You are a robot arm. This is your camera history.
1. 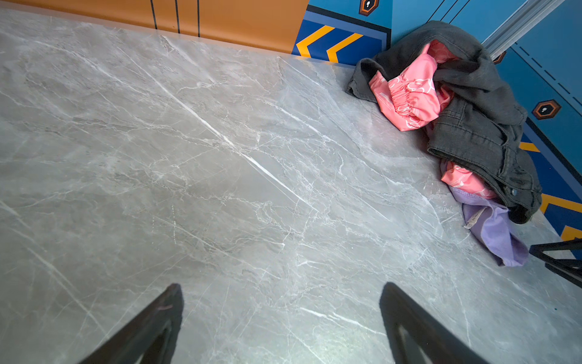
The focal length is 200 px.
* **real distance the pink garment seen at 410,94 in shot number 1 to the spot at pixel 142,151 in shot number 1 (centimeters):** 46.9
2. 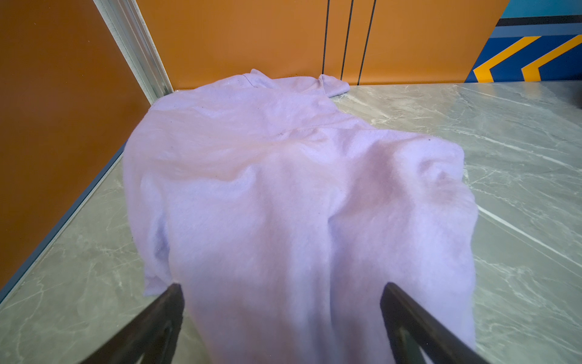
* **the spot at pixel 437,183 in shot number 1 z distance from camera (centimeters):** 40.7
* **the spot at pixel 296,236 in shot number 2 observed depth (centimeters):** 12.8
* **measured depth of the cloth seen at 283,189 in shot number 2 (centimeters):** 15.1
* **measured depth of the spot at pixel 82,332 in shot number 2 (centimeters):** 15.3
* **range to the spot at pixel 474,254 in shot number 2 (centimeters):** 17.4
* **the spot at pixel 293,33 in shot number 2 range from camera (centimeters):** 36.1
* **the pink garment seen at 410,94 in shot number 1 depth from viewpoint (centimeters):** 40.7
